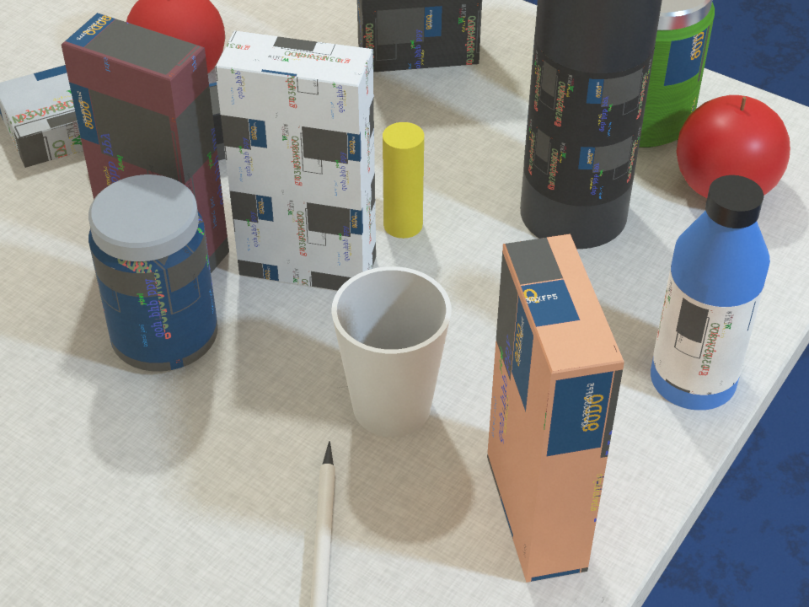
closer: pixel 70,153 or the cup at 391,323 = cup at 391,323
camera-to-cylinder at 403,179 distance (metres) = 0.941
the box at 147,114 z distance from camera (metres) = 0.853
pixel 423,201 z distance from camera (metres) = 1.006
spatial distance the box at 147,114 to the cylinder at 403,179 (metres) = 0.181
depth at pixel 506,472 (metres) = 0.796
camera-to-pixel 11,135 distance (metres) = 1.046
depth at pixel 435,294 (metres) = 0.828
